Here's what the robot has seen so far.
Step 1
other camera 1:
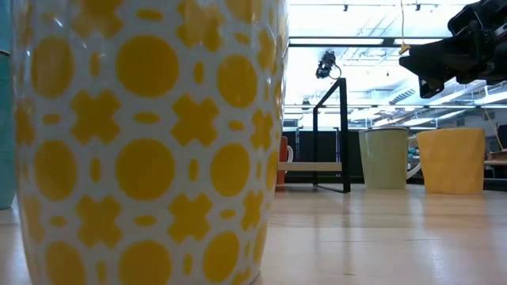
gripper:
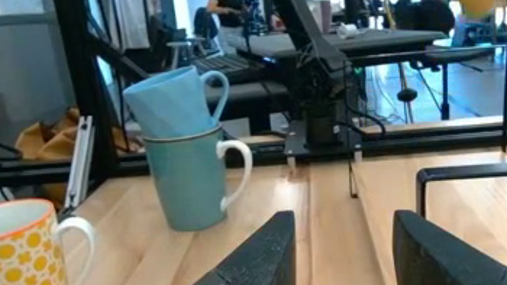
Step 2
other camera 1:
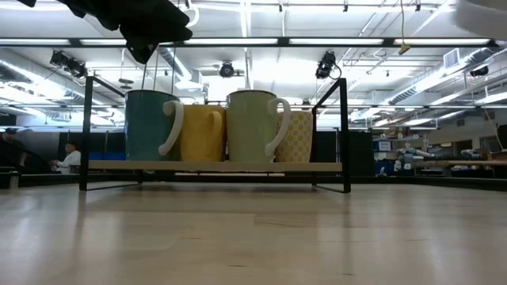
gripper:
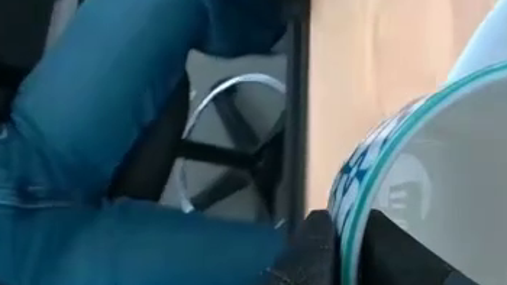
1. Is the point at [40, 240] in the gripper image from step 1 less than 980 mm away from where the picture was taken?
yes
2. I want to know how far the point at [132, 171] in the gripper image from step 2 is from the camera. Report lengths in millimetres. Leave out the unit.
779
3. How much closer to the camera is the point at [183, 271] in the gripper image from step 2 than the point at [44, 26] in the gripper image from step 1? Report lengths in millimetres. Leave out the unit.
946
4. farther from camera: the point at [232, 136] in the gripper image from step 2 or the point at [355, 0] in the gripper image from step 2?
point at [232, 136] in the gripper image from step 2
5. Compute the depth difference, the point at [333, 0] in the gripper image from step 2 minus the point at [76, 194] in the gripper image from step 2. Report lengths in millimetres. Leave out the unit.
-415
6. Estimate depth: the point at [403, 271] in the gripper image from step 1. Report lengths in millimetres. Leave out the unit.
94
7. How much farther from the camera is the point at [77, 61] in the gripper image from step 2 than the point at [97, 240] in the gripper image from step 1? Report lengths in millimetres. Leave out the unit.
117
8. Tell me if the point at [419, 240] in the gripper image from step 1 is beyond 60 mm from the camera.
yes
